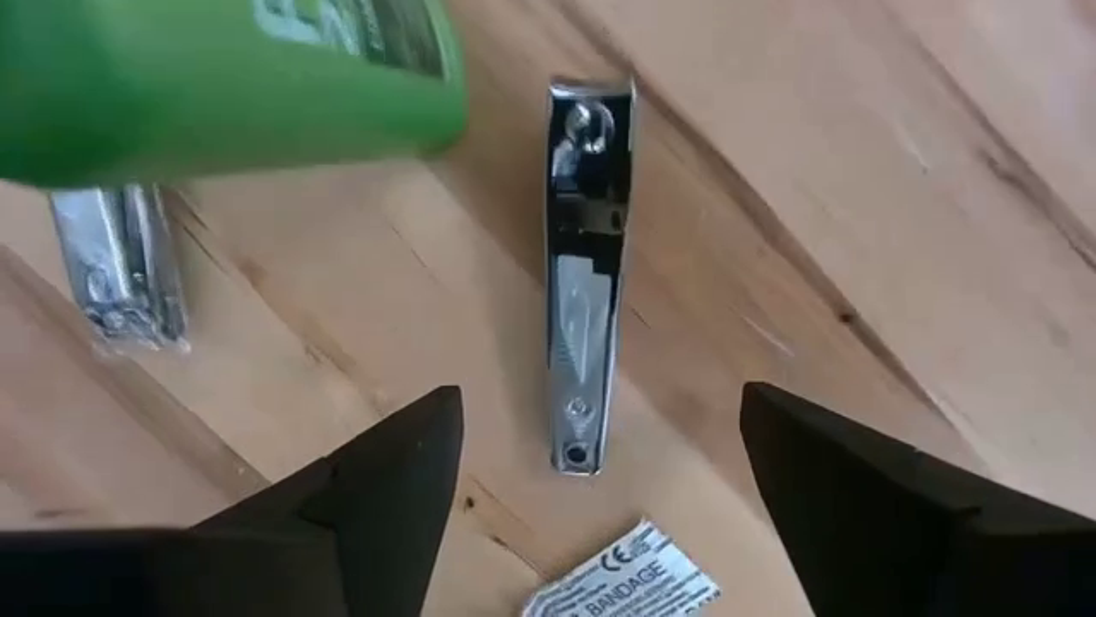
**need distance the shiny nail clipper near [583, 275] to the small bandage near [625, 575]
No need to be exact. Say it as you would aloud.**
eight centimetres

